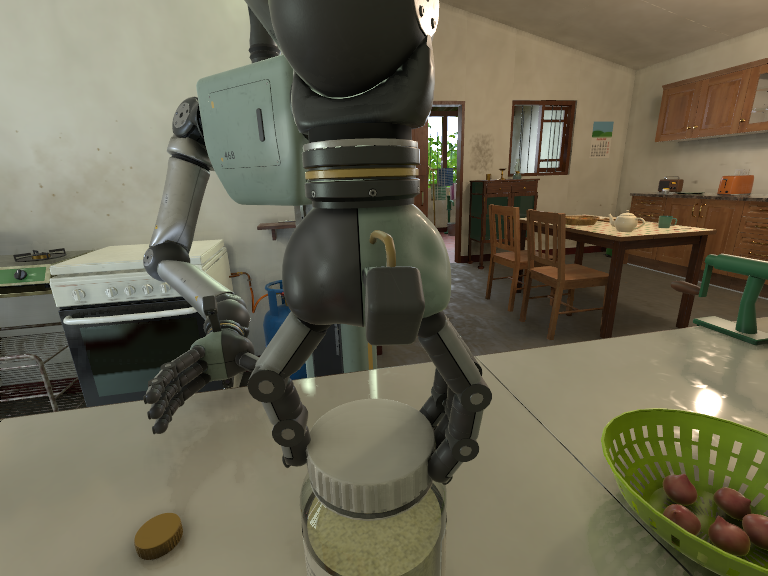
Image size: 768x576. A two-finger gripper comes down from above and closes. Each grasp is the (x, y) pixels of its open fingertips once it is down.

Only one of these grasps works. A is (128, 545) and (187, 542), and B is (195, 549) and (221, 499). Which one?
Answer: A

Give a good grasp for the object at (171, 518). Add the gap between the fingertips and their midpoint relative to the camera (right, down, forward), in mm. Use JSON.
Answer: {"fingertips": [[122, 559], [194, 520]], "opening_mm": 62, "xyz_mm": [-217, 243, 358]}

